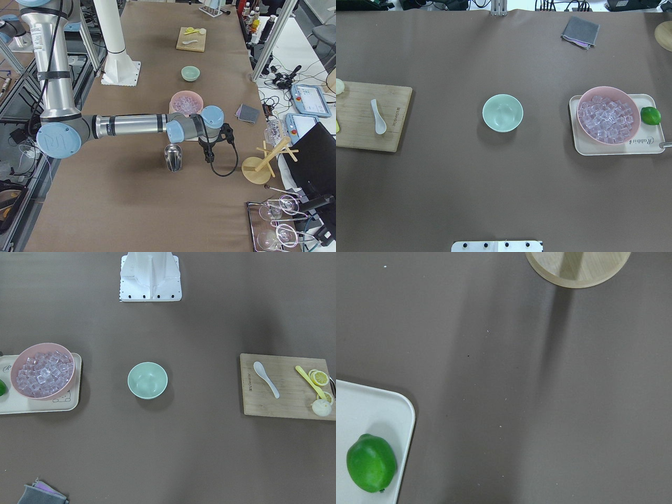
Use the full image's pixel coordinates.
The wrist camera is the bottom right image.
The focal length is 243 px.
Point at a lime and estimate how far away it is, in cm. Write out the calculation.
Location: (370, 463)
Edges: (352, 445), (391, 481)
Size in pixels = √((391 − 352)² + (481 − 445)²) = 53 px
Real size ≈ 6.4 cm
Depth = focal length × real size / size in pixels = 243 × 6.4 / 53 = 29.3 cm
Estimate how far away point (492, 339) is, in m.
0.335
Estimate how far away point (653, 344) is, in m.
0.318
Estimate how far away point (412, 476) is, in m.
0.330
